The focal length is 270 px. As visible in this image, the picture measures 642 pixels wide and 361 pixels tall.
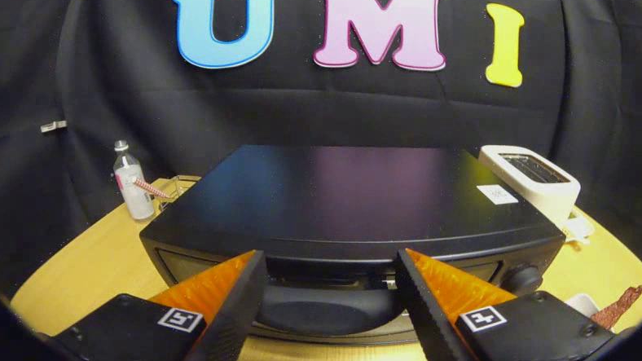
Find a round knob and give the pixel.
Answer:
(522, 278)

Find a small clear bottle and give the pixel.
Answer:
(131, 180)

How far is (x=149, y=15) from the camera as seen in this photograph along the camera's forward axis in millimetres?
512

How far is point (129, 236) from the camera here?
396 millimetres

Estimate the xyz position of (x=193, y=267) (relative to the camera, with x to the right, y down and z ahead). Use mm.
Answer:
(-89, 73, 164)

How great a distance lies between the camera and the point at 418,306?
10.0 cm

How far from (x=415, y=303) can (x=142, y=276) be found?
384mm

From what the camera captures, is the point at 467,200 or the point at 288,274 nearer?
the point at 288,274

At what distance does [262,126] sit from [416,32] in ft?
1.679

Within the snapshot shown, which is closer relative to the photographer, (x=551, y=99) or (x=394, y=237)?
(x=394, y=237)

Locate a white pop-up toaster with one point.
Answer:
[530,177]

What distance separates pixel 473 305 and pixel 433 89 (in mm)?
697

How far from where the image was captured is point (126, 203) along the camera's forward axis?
1.406 feet

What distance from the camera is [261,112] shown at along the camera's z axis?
664mm

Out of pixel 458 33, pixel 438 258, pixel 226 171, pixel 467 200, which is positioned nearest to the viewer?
pixel 438 258

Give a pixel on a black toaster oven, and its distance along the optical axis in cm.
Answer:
(339, 195), 21.7 cm

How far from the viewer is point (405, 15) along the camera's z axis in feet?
1.806

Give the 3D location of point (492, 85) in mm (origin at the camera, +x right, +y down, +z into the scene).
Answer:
(514, -307, 629)

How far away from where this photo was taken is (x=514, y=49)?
1.874ft

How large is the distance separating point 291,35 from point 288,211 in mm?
592

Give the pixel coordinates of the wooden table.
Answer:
(78,268)

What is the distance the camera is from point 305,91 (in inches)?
25.37
